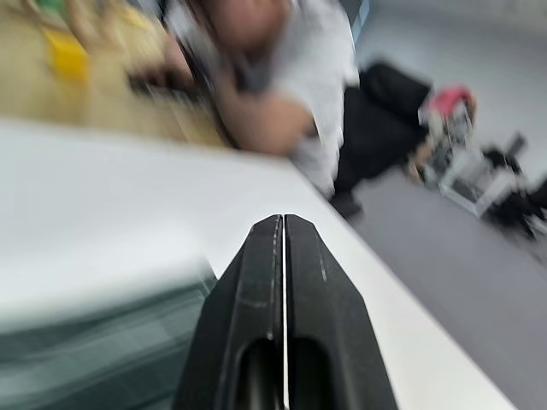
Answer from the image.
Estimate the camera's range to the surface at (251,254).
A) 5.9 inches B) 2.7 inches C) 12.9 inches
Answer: B
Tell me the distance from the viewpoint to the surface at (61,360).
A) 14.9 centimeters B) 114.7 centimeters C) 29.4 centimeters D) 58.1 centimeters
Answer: A
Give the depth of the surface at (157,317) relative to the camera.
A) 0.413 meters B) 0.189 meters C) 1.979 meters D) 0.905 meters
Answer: B
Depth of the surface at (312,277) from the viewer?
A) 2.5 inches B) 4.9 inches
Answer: A
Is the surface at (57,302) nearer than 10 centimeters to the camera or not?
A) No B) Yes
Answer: A
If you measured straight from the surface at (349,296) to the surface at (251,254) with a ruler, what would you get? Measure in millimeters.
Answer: 27 millimeters
